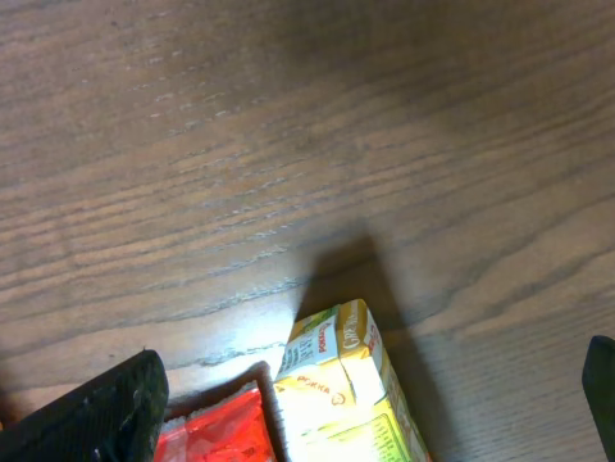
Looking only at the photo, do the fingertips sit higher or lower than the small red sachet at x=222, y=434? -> In the photo, the fingertips appear higher than the small red sachet at x=222, y=434.
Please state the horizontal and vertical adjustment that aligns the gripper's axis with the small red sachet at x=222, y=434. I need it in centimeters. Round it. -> Move 7 centimeters left and 9 centimeters down.
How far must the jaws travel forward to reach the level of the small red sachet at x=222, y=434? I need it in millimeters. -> 61 millimeters forward.
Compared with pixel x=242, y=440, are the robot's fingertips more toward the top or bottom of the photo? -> The robot's fingertips are nearer the top of the photo than pixel x=242, y=440.
